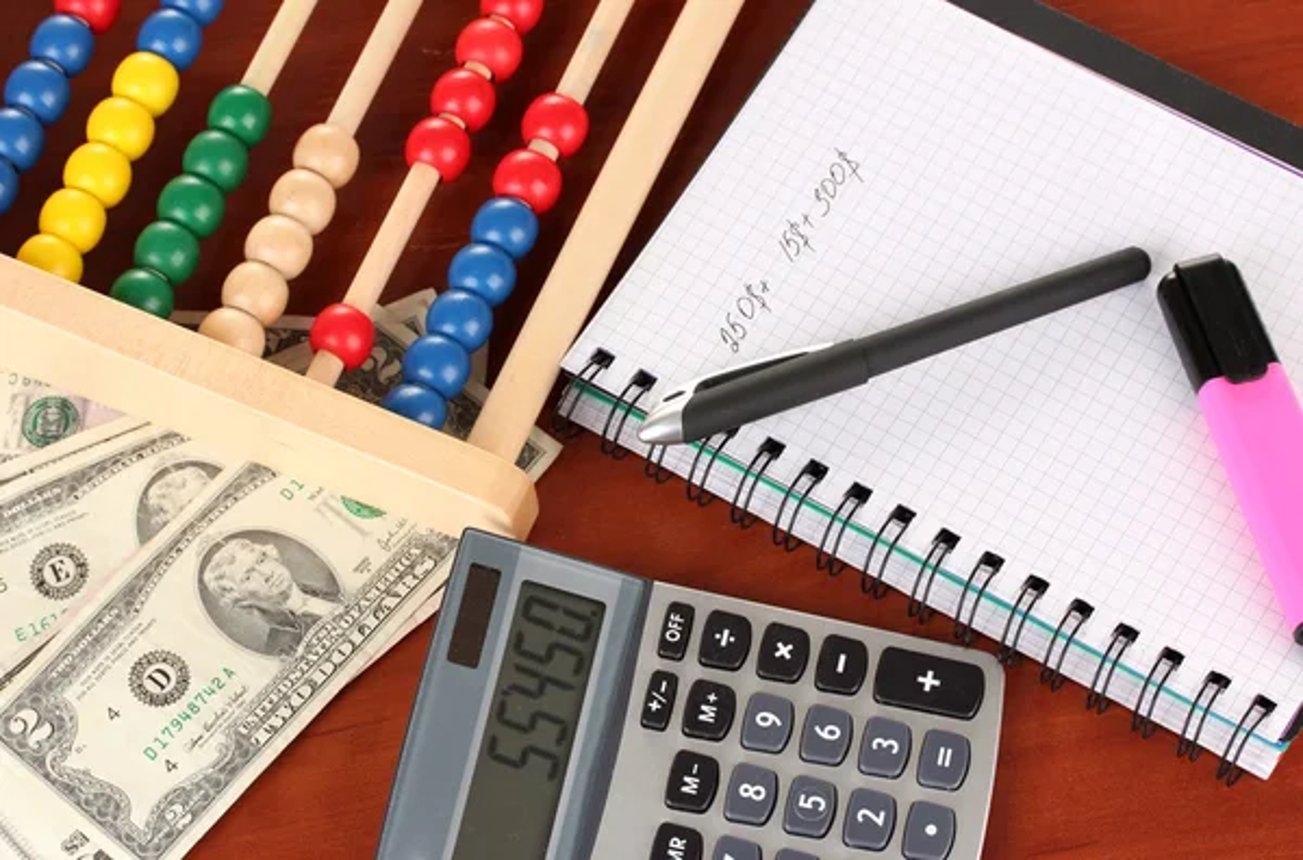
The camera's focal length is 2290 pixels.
> Find the real distance, not the image one, between the spot at pixel <109, 602> and the notebook spiral binding at pixel <924, 572>. Measure in cm. Digits only.
21.3
> distance from camera to the calculator button at pixel <928, 683> in cm? Digits only.
57.3
> What's the camera depth reading for the highlighter cap in cm? Digits only.
57.9
> At what distance from the camera does the spot at pixel <843, 583> appear in cm? Digits only.
59.6
> Give me the range from the camera to the black pen. Measure in cm. Digits only.
58.3
> Work out how far the pen clip is from the camera's viewpoint. Measure in cm. Digits only.
59.0
> How far from the camera would you say the notebook spiral binding is in cm? Digits only.
58.5
